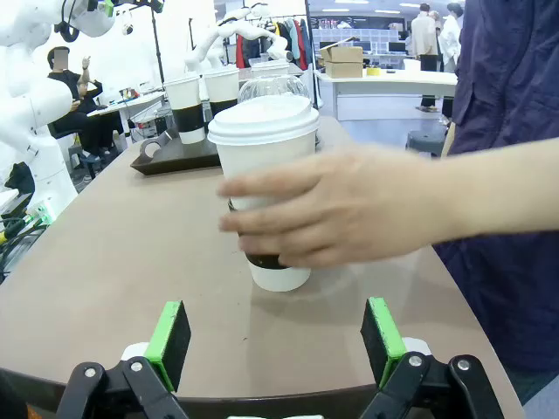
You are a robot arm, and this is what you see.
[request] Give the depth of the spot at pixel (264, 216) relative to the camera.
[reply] about 0.7 ft
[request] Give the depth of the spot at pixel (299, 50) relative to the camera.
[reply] about 11.7 ft
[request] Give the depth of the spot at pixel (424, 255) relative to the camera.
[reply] about 1.1 ft
